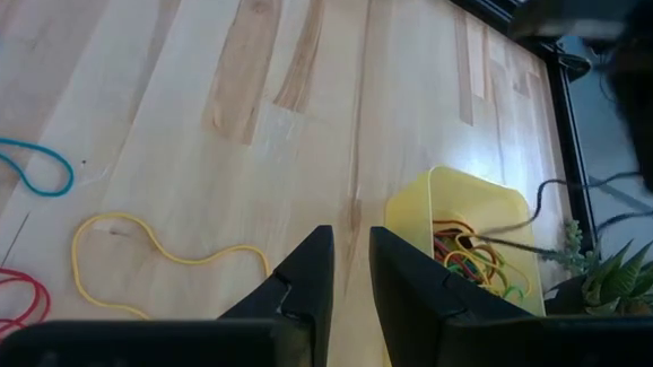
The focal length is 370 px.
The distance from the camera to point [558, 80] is 589 millimeters.
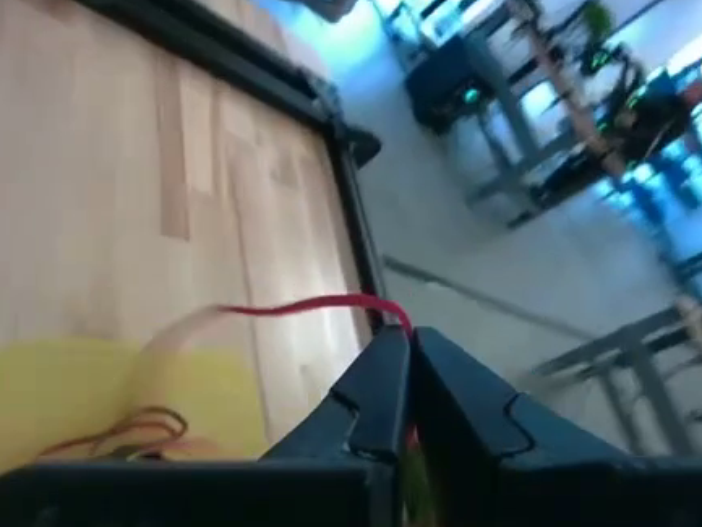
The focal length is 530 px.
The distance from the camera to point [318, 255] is 495 millimeters.
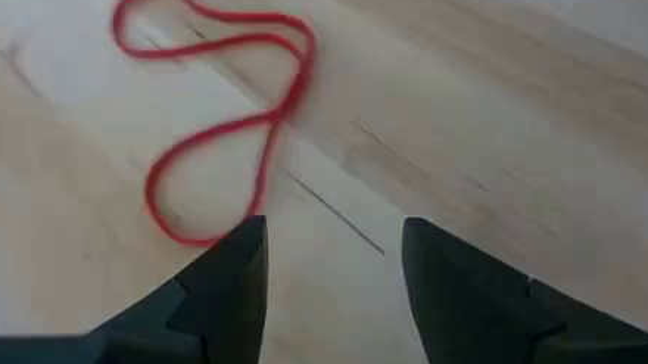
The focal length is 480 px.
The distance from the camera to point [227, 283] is 72 millimeters.
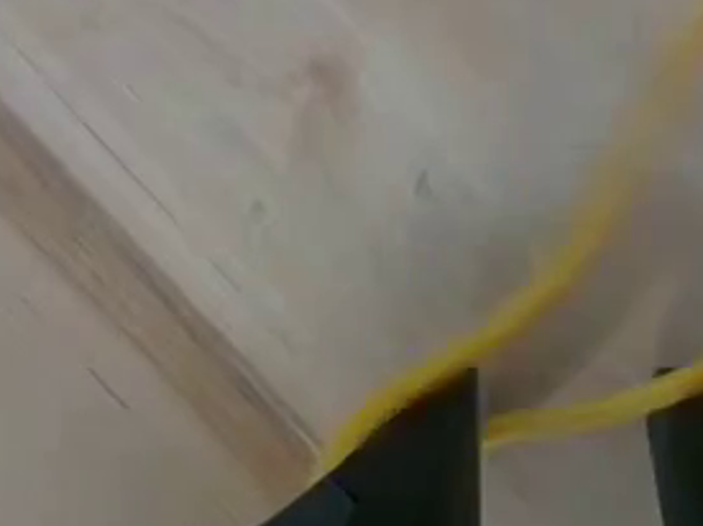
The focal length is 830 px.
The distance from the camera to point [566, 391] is 102 millimeters.
